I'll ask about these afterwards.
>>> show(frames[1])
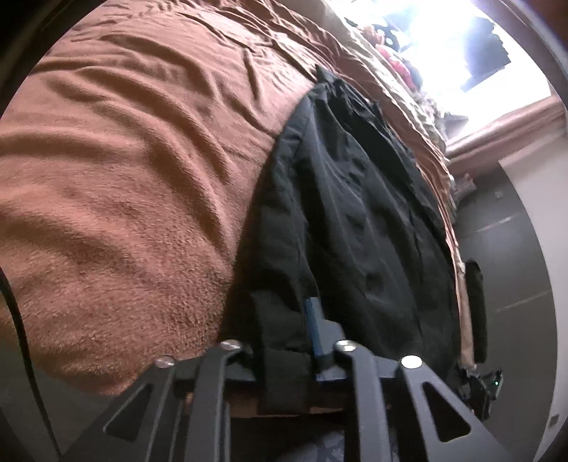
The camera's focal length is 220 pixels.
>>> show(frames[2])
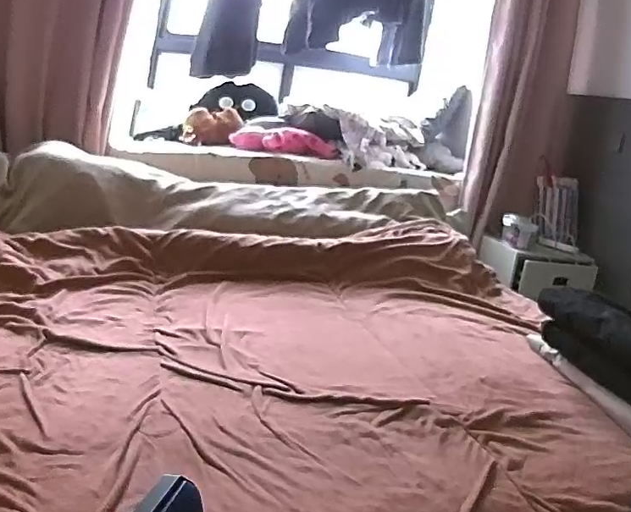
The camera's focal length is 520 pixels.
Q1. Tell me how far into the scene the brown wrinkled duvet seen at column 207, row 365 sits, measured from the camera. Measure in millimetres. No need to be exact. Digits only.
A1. 750

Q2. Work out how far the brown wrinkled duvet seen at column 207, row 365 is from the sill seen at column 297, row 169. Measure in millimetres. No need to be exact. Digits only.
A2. 1391

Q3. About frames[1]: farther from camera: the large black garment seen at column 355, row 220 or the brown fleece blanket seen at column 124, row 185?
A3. large black garment

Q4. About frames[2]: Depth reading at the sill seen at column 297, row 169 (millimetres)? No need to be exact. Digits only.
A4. 2047

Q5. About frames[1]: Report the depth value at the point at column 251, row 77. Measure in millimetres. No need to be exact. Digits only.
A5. 195

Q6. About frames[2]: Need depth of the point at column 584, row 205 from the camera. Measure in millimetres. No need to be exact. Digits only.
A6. 2025

